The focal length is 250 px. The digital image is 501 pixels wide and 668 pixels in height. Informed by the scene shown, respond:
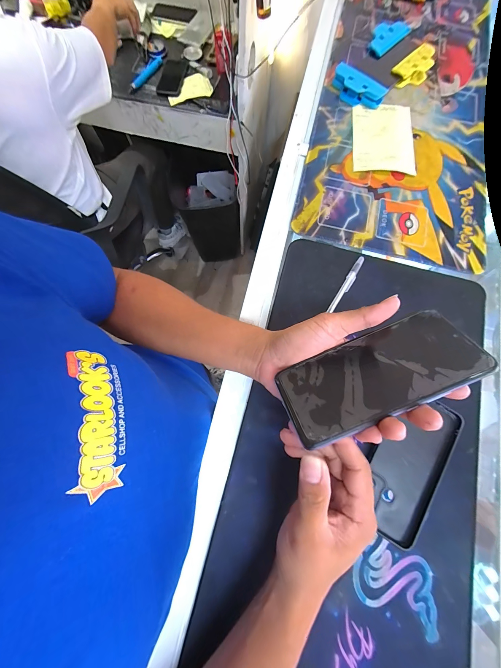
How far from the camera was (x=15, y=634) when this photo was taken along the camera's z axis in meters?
0.11

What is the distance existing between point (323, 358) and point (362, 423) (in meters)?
0.07

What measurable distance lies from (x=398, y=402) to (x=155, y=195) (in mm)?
1420

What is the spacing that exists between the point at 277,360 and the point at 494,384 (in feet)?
1.11

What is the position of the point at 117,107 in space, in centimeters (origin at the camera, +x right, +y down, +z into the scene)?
(-42.9, -73.4, 81.7)

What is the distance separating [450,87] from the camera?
0.46 metres

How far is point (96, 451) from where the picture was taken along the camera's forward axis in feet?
0.49

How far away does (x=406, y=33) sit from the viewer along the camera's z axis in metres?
0.47

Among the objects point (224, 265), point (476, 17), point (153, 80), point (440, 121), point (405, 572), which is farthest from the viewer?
point (224, 265)

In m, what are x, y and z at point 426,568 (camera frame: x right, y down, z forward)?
(0.197, 0.262, 0.283)

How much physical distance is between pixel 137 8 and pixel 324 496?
4.570 ft

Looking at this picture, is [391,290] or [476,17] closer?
[391,290]

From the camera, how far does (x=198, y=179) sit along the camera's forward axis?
1.28 m

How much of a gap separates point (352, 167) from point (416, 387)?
15.03 inches

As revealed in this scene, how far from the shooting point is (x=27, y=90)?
518 mm

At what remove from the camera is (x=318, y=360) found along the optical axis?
0.24 metres

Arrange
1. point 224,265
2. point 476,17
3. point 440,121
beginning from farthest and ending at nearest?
point 224,265 > point 476,17 > point 440,121

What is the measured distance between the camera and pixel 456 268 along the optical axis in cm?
37.6

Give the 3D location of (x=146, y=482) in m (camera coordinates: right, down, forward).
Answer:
(-0.074, 0.106, 0.180)

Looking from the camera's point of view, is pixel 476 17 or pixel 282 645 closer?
pixel 282 645

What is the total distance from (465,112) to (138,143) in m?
1.04

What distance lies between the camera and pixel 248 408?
0.32 m

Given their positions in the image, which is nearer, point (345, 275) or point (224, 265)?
point (345, 275)
